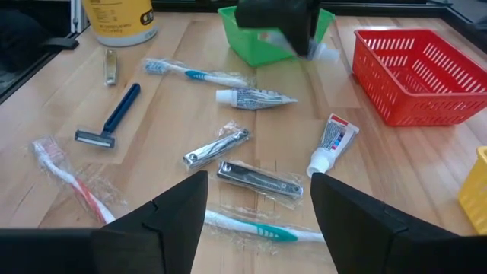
Question: If you traced a finger across the picture starting from its right side, would it hit the tube at column 253, row 99 after the blue-handled razor at column 102, row 139?
Answer: no

Question: From the camera's perspective, if the gripper moves sideways to knock the blue-handled razor at column 102, row 139 aside, is the gripper side closest to the blue-handled razor at column 102, row 139 its right or left?
Answer: left

Question: Plotting raw top-origin pixel (x, y) centers on a standard y-up chart, which point sits nearer the chart's top, the toothbrush at column 156, row 65 or the blue-handled razor at column 102, row 139?
Answer: the blue-handled razor

Question: Which side, left or right, should the arm veer to deliberately nudge the toothbrush at column 156, row 65?
Answer: left

Question: Where would the toothbrush at column 156, row 65 land, bottom or top, once the image is given a quarter-turn counterclockwise?
Answer: bottom

